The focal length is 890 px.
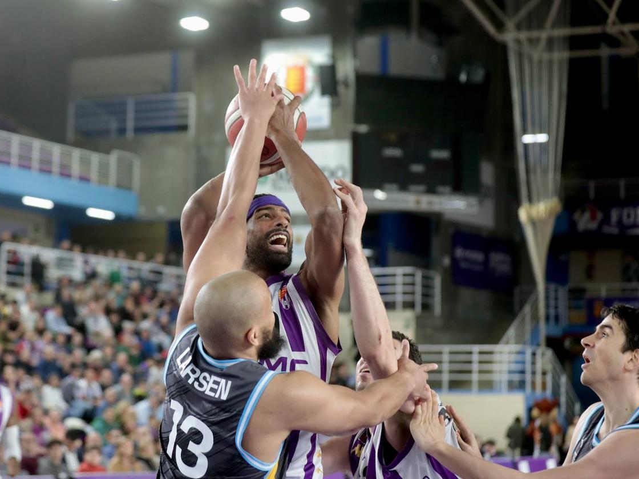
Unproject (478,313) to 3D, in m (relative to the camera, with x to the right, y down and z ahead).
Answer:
(4.48, 2.09, 24.91)

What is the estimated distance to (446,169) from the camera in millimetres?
20922

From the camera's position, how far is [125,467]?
10039mm

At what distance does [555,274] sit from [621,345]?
82.9ft

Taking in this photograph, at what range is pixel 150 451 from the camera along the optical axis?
36.1 ft

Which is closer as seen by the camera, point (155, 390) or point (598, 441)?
point (598, 441)

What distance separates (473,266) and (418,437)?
70.8 feet

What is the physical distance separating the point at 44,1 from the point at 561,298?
16.8 m

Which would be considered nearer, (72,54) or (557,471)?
(557,471)

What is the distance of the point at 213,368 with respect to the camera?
301 centimetres

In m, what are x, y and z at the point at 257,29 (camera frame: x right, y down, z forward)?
(-1.53, -5.14, 21.67)

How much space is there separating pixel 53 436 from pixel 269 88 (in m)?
8.71

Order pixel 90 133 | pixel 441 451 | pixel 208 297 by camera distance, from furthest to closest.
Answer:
pixel 90 133, pixel 441 451, pixel 208 297

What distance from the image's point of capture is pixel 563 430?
19.3m

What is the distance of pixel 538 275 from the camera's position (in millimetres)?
20234

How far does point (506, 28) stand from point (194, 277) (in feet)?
59.8

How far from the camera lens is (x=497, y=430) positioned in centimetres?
1783

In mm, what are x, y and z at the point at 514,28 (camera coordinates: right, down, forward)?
(4422, -4784, 20078)

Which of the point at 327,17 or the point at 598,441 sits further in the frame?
the point at 327,17

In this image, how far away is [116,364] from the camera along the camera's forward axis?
15.1 meters

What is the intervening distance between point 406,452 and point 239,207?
1.31 metres

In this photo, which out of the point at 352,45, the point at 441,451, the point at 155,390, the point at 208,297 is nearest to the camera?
the point at 208,297

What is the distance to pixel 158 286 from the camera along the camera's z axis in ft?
68.6
